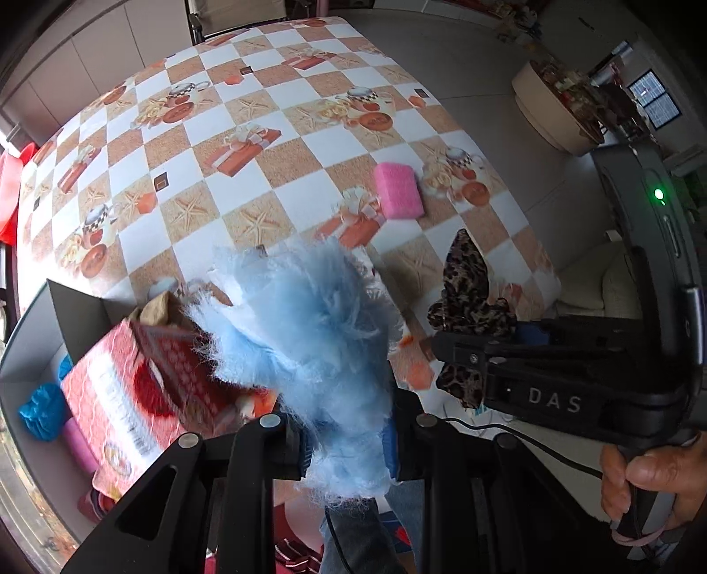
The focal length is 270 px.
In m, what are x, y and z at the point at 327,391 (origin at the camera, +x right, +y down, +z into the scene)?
(-0.005, 0.024, 0.070)

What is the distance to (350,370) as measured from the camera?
0.07 meters

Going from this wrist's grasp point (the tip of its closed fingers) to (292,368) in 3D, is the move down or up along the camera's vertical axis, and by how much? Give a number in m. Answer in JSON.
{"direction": "up", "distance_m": 0.018}

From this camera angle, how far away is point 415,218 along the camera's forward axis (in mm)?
304

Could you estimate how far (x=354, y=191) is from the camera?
296 millimetres

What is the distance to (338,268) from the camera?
74 mm

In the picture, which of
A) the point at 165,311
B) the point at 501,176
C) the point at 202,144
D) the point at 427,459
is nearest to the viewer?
the point at 427,459

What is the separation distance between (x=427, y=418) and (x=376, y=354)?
0.03 meters

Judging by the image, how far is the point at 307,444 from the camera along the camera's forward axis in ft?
0.24

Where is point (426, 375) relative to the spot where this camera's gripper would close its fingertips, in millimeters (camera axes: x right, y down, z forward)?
(85, 44, 142)

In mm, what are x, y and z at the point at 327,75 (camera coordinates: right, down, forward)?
(-31, -363, 323)

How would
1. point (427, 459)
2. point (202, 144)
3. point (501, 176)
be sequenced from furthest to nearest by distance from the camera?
point (501, 176) > point (202, 144) > point (427, 459)

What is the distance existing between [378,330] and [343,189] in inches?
10.04

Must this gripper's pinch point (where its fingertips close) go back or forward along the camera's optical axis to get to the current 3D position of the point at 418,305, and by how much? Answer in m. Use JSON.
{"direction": "forward", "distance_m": 0.158}

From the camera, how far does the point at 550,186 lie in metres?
1.14

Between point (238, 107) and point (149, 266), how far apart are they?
249 millimetres

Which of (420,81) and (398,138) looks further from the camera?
(420,81)

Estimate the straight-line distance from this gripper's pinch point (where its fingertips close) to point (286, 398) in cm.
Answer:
6.3

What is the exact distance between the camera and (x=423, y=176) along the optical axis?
31.9cm

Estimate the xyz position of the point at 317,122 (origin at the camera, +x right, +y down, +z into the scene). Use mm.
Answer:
(-40, -238, 304)

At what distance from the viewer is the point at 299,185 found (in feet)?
0.93

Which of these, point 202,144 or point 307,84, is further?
point 307,84

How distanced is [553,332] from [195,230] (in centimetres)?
33.3

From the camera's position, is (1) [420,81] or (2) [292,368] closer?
(2) [292,368]

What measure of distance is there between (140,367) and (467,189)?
0.40 meters

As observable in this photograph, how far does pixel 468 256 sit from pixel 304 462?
0.17m

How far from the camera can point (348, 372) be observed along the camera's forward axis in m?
0.07
